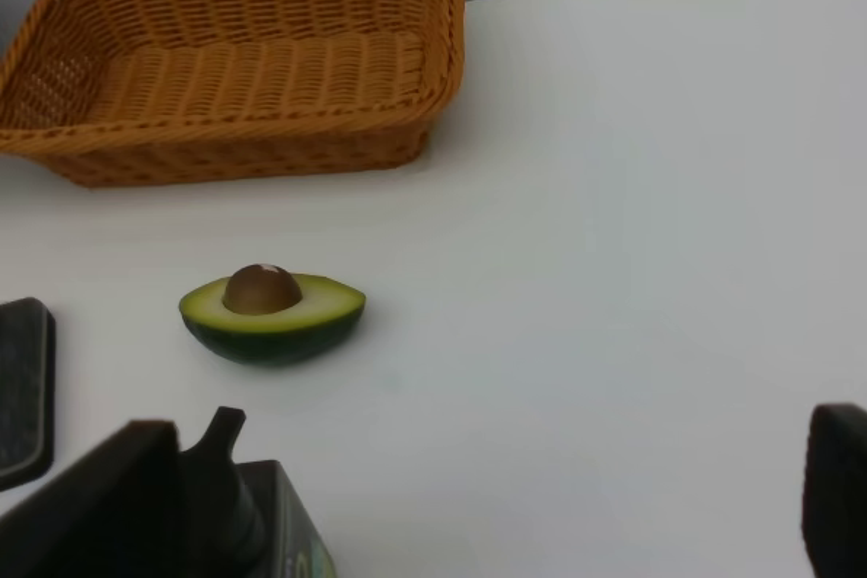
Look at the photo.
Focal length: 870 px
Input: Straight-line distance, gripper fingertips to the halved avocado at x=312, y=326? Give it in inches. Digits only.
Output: 12.7
